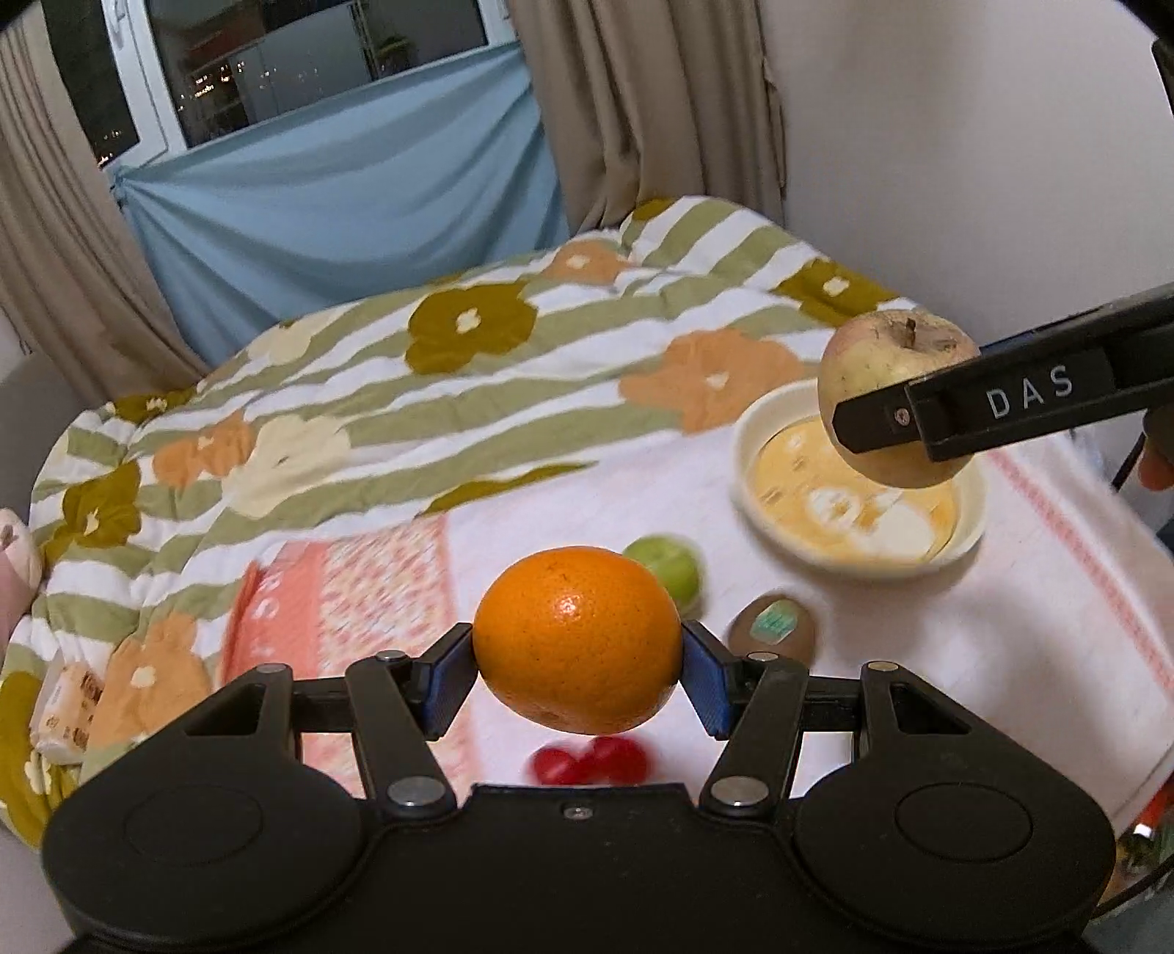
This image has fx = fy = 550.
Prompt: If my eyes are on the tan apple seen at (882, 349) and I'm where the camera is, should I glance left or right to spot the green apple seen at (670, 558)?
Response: left

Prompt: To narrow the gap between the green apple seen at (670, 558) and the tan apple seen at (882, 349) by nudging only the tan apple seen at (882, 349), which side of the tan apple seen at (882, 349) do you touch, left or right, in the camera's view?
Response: right

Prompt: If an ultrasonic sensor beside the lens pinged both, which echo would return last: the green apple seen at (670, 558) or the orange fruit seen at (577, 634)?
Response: the green apple

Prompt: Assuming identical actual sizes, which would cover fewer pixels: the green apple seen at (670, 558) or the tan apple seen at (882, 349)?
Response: the green apple

